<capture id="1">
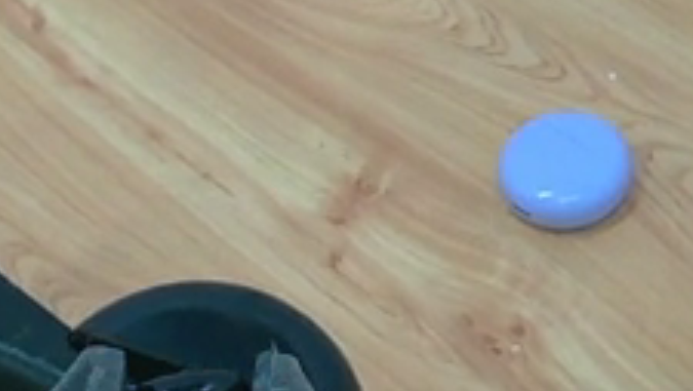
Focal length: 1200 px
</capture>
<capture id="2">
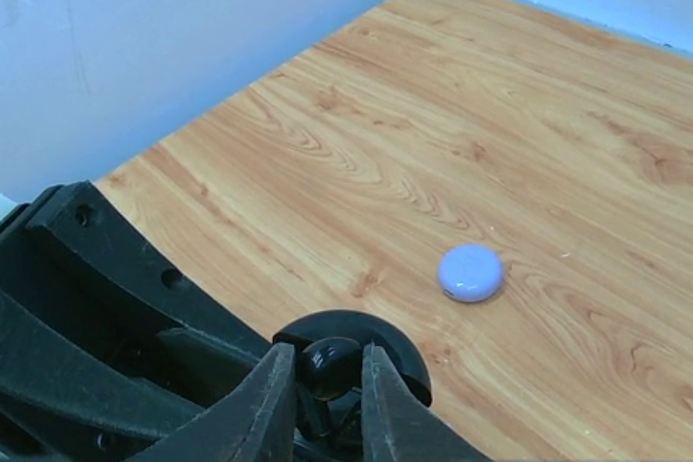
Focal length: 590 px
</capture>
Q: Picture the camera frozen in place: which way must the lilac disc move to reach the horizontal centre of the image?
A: Left.
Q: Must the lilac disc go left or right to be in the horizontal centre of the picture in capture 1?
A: Left.
